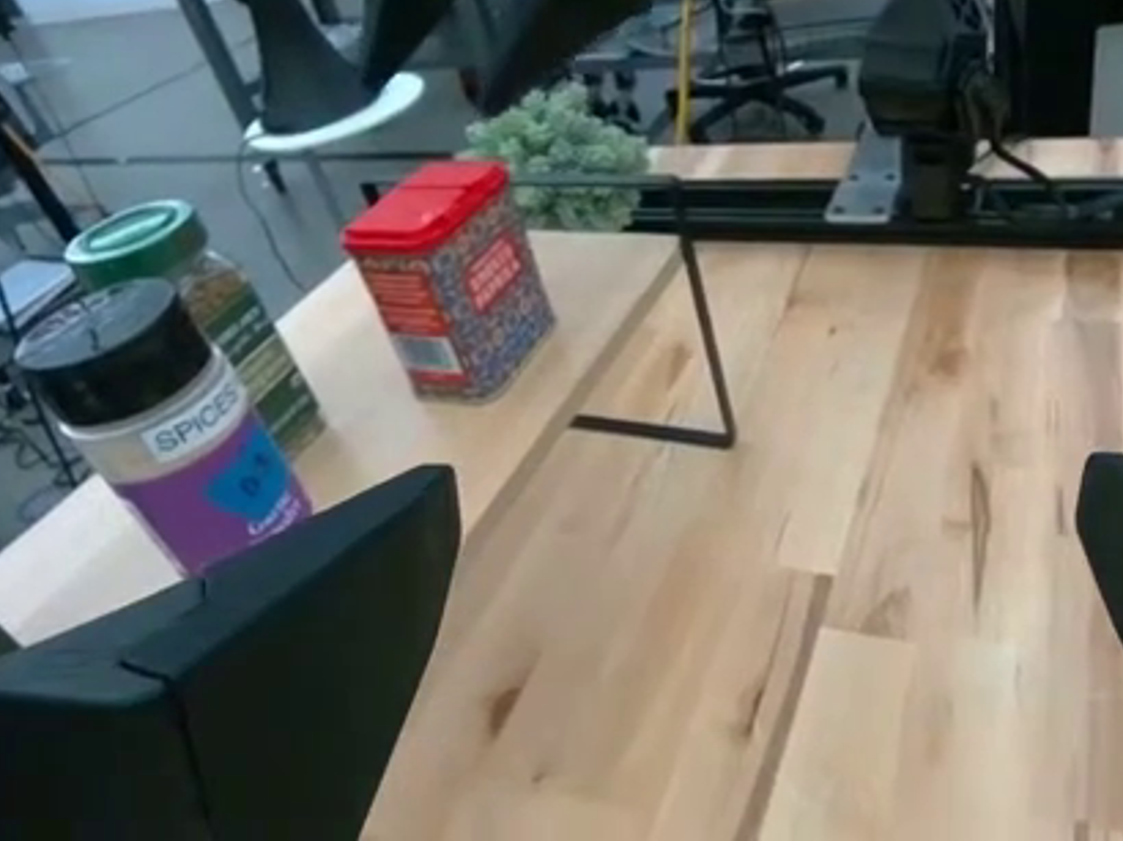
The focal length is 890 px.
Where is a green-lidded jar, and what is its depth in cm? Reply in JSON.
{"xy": [146, 242], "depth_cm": 30.4}
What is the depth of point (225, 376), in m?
0.268
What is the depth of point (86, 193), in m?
3.268
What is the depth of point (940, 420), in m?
0.526
